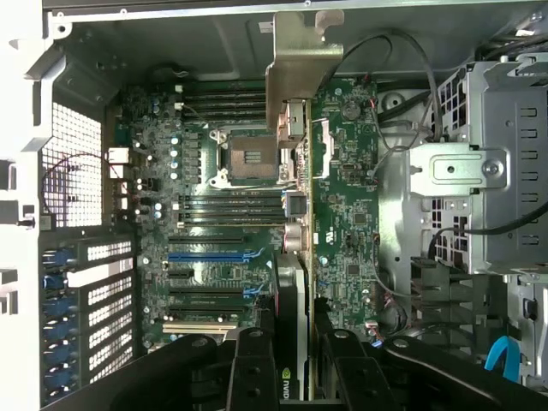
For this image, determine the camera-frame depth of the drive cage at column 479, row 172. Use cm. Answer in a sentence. The distance between the lens and the drive cage at column 479, row 172 is 30.3 centimetres.
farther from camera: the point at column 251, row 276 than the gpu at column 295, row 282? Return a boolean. true
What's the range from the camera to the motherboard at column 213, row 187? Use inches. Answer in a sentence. Along the camera's viewing axis, the motherboard at column 213, row 187 is 15.6 inches out.
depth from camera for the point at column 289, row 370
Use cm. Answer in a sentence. The point at column 289, row 370 has a depth from the camera of 12.5 centimetres.
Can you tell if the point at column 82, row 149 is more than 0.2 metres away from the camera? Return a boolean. true
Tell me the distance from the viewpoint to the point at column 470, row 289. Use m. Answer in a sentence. Seen from the camera, the point at column 470, row 289 lies at a depth of 0.305 metres.
